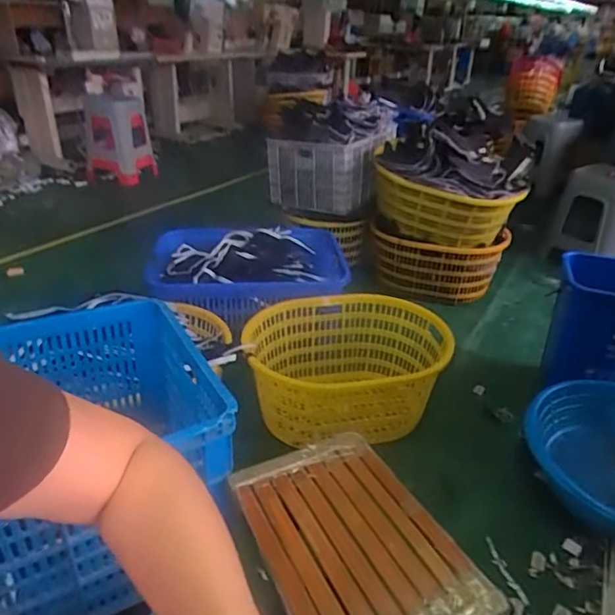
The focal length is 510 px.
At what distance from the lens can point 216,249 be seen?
1789 millimetres

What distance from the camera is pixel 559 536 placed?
4.170 feet

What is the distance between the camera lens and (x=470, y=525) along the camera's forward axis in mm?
1268

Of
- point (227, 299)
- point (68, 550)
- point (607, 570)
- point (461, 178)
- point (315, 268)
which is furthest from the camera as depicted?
point (461, 178)

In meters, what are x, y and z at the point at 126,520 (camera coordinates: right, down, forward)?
(-0.113, 0.133, 0.316)

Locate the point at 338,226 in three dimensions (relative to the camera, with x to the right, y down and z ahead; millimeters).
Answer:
(140, -368, 2314)

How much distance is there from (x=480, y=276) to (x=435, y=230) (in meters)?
0.339

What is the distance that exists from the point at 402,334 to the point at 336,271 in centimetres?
34.3

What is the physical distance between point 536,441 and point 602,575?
338 mm

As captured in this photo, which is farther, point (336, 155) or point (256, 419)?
point (336, 155)

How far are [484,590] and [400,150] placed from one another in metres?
2.033

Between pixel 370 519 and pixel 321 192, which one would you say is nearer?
pixel 370 519

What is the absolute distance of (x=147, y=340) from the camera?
1001 millimetres

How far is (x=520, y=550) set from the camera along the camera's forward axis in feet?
3.964

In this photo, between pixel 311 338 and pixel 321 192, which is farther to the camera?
pixel 321 192

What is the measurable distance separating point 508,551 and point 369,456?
25.98 inches

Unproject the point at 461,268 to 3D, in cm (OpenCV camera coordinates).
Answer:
(69.7, -17.8, 229.8)

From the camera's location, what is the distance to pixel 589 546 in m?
1.230

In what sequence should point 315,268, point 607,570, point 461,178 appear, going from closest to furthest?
point 607,570
point 315,268
point 461,178

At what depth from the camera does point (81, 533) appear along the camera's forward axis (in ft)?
2.181

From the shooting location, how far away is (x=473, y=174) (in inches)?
82.69

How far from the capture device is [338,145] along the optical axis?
221.1 centimetres

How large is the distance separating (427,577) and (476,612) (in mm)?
66
